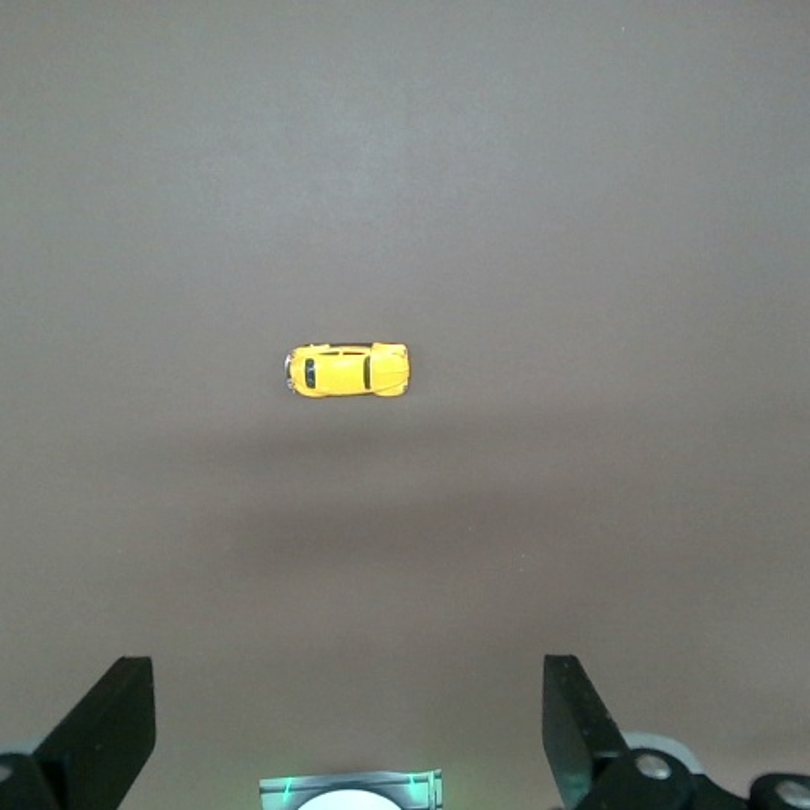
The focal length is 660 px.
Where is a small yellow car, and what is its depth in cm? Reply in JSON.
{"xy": [321, 370], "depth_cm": 57.5}
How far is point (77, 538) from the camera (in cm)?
63.3
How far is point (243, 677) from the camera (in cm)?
67.5
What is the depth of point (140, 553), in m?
0.64
